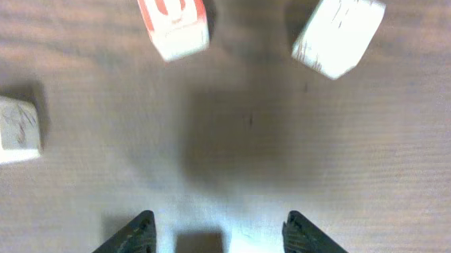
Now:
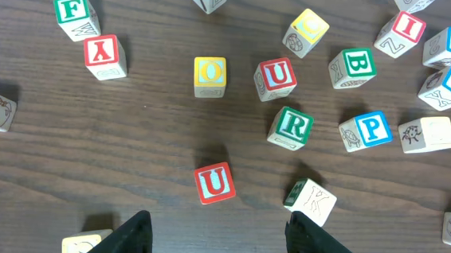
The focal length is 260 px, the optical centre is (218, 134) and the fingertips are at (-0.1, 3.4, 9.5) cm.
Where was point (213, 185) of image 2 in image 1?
[169, 9]
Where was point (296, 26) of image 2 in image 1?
out of view
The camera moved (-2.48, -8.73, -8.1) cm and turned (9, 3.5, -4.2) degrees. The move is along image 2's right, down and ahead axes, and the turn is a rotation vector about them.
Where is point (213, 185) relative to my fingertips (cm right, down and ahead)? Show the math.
Same point in image 1: (169, 9)
Lens distortion: small
Corrected for the turn = (169, 9) rotated by (-9, -3.5, 4.2) degrees = (163, 51)
Shift in y = 51 − 185 = -134 px
Pixels from centre = 51 − 134 = -83 px
Depth = (focal length × move down − pixels from centre × move ahead) / shift = (260 × (-8.73) − (-83) × (-8.1)) / (-134) = (-2269.8 − 672.3) / (-134) = -2942.1 / (-134) = 22.0 cm
Right of the camera = (x − centre x) × depth / focal length = (213 − 218) × 22.0 / 260 = -0.4 cm
Down from the camera = (y − centre y) × depth / focal length = (185 − 134) × 22.0 / 260 = 4.3 cm
Offset = (right, down, depth) − fingertips = (-0.4, 4.3, 22.0) − (-0.1, 3.4, 9.5) = (-0.3, 0.9, 12.5) cm
Would the fingertips close on that exact spot? no
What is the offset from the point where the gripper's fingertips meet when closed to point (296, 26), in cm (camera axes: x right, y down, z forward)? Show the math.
Same point in image 1: out of view, so can't triangulate
Depth by eye ≈ 25.4 cm
Right of the camera ≈ 7.7 cm
Down from the camera ≈ -10.7 cm
Offset = (right, down, depth) − fingertips = (7.7, -10.7, 25.4) − (-0.1, 3.4, 9.5) = (7.8, -14.1, 15.9) cm
Would the fingertips close on that exact spot? no
